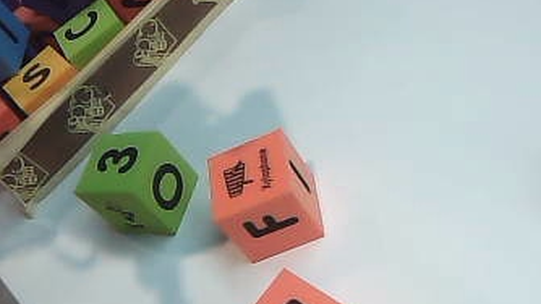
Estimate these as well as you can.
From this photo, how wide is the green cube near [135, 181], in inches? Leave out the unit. 2.7
